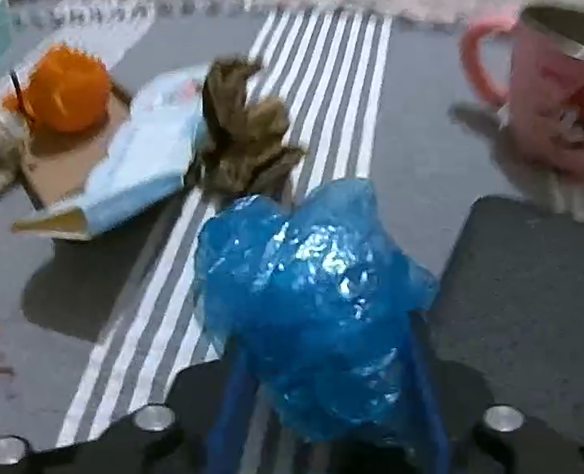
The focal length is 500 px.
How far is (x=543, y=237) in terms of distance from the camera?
17.7cm

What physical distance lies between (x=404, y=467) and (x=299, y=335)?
53mm

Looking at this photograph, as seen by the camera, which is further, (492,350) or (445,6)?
(445,6)

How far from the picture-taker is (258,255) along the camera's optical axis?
0.11 meters

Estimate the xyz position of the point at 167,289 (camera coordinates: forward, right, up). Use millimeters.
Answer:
(187, -47, -20)

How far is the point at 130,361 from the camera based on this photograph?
16.5 cm

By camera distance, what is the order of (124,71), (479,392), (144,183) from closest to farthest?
(479,392) → (144,183) → (124,71)

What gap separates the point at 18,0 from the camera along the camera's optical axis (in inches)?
68.61

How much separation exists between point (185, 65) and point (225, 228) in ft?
0.71

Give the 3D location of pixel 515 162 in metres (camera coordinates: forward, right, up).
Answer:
(0.231, 0.111, 0.036)

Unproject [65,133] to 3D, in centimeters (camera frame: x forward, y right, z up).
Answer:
(25.3, -12.5, 5.4)

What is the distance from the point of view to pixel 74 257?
7.79 inches

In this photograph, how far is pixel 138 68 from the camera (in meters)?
0.30

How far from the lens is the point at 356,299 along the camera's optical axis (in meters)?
0.11

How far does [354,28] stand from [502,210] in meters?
0.20

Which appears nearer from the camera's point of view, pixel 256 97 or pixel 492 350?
pixel 492 350

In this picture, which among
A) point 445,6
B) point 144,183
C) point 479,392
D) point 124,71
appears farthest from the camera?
point 445,6

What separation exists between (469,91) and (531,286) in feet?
0.51

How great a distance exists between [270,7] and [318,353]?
1.042ft

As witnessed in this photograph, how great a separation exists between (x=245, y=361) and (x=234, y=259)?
2.4cm

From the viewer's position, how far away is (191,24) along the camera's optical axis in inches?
13.53

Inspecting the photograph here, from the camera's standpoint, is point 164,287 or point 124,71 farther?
point 124,71

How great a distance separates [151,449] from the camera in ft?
0.24
